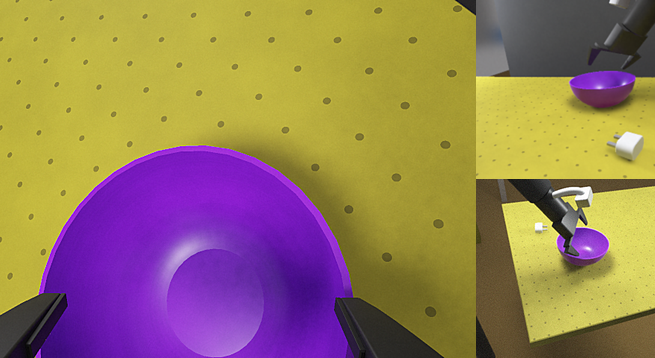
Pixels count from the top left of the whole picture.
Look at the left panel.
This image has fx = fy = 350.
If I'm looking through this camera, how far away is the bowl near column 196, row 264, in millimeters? Depth: 220 mm.
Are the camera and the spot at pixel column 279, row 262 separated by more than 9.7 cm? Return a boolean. True
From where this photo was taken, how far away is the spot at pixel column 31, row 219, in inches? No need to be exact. The camera is 11 in from the spot at pixel column 31, row 219.
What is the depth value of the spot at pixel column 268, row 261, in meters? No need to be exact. Its depth is about 0.21 m.
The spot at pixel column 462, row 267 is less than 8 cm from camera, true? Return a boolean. False
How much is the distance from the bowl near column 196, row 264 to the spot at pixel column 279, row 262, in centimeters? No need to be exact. roughly 5 cm
